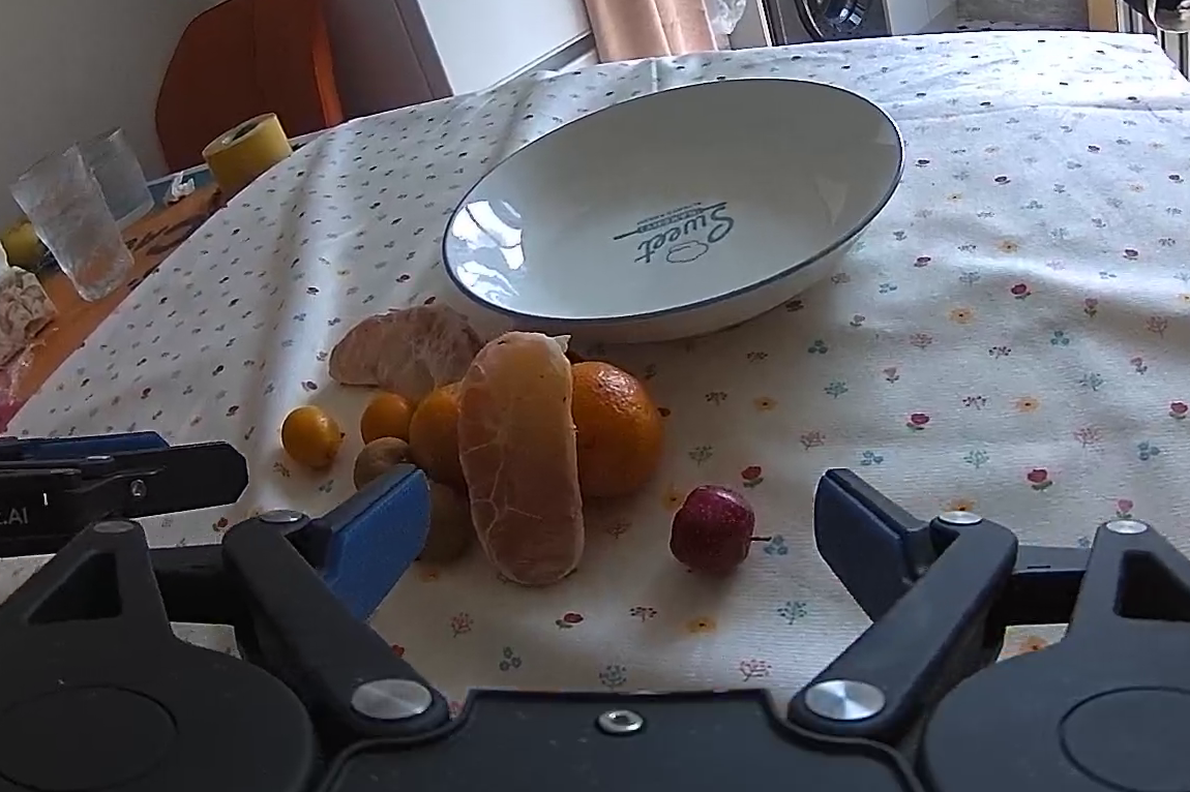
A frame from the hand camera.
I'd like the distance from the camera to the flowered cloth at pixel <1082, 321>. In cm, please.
23.9 cm
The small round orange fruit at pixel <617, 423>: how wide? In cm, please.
2.7 cm
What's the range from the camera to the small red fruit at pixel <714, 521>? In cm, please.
20.2 cm
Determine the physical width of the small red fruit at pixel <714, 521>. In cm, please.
2.2 cm
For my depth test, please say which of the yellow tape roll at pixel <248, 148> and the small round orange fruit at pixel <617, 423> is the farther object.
the yellow tape roll
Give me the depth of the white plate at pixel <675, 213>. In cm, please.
37.4 cm
